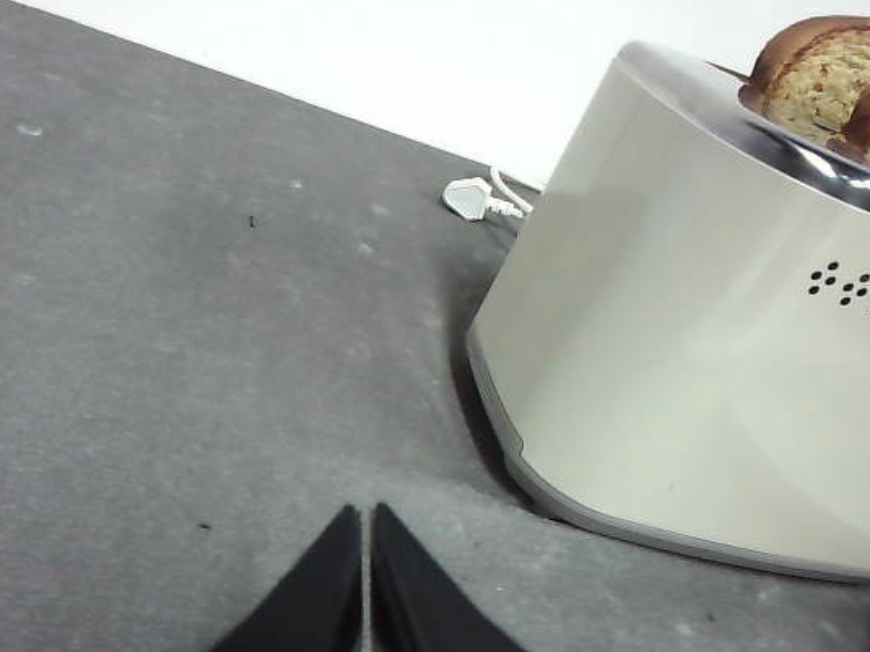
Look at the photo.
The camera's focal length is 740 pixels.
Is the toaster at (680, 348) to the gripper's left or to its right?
Right.
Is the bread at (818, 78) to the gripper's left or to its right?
Right.
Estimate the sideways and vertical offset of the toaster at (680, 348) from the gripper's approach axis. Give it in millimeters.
Right 114 millimeters; down 24 millimeters.
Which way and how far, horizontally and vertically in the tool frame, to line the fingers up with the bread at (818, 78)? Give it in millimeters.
Right 191 millimeters; up 68 millimeters.
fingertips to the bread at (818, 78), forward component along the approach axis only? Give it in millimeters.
230 millimeters.
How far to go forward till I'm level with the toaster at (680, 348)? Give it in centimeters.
14.9 centimeters.
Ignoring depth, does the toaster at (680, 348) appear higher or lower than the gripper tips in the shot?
Higher.
